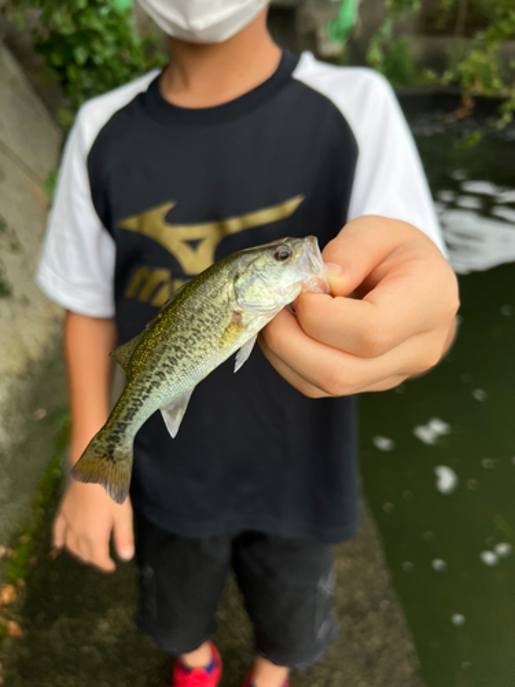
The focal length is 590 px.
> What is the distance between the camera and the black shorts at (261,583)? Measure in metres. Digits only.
0.671
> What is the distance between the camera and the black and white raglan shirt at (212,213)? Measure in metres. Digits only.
0.579
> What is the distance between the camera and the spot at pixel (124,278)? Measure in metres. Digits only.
0.613
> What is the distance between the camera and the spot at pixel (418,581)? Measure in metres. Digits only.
0.913
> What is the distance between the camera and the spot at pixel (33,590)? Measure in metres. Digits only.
0.906
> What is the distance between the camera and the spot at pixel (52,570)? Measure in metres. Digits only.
0.931
